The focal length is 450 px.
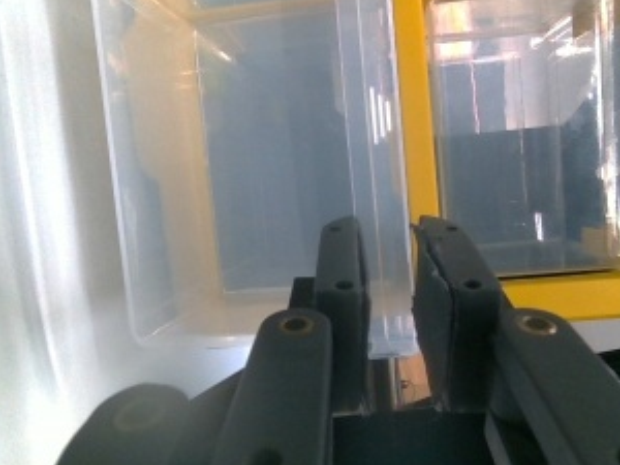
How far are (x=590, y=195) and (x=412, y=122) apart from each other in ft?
0.255

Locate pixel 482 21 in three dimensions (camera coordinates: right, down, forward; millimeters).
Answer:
(69, -84, 172)

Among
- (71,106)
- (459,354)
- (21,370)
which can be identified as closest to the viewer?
(459,354)

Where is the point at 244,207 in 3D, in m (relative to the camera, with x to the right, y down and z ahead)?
(-0.024, -0.009, 0.172)

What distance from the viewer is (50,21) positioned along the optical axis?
0.125 m

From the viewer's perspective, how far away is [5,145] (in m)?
0.101

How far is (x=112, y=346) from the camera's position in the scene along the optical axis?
14.7 cm

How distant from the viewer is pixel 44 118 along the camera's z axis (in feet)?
0.389

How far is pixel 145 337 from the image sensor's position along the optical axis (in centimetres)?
15.9

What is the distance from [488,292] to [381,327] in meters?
0.034

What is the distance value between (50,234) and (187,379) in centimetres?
8.7

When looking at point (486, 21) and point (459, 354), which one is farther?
point (486, 21)

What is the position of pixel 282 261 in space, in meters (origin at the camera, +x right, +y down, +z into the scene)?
(-0.010, 0.011, 0.170)

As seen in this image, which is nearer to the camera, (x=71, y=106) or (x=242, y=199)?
(x=71, y=106)

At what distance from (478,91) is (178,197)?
0.408 feet

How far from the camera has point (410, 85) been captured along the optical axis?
170 millimetres

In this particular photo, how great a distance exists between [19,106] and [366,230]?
0.276 feet

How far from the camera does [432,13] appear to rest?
17.1 cm

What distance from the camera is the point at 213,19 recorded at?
0.555ft

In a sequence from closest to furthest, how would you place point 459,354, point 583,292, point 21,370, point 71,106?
point 459,354
point 21,370
point 71,106
point 583,292

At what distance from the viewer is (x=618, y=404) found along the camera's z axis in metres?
0.050

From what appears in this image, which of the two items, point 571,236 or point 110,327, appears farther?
point 571,236
